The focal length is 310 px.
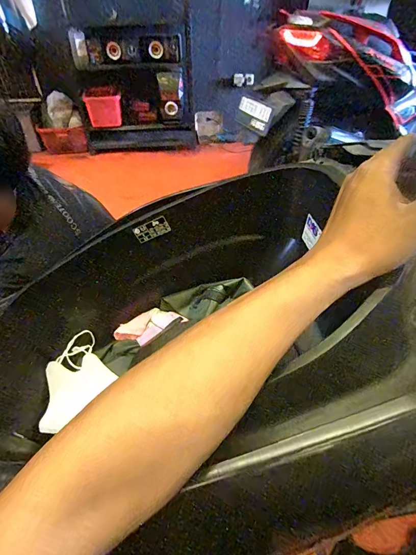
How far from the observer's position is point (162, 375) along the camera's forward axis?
20.0 cm

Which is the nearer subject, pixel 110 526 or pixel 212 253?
pixel 110 526

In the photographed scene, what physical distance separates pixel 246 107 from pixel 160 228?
4.318 feet

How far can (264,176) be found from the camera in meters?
0.459

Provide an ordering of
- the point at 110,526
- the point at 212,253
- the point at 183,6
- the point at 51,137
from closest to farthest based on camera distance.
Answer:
the point at 110,526, the point at 212,253, the point at 183,6, the point at 51,137

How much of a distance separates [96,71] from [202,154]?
94.5cm

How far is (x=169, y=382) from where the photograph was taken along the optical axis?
0.197 metres

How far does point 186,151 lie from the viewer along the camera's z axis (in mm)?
2590

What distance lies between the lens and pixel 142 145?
8.218 ft

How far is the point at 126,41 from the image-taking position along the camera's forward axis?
2157 mm

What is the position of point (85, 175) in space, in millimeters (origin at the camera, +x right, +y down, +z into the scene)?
(-912, -760, 2328)

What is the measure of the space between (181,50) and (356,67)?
4.524ft

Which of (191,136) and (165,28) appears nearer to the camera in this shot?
(165,28)

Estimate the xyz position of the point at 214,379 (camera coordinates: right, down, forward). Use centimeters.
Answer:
(0.4, 6.4, 19.7)

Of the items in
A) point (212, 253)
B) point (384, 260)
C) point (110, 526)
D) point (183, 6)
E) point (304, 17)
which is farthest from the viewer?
point (183, 6)

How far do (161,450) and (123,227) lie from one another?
356 millimetres

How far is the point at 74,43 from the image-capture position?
6.986 ft

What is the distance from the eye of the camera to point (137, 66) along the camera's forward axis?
2.230m

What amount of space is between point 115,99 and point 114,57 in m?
0.261

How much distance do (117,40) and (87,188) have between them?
102.6 centimetres

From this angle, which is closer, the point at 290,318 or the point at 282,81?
the point at 290,318

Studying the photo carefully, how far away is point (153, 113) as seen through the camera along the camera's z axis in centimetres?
239.9

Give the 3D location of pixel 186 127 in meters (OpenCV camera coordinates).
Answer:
(-0.175, -1.212, 2.516)
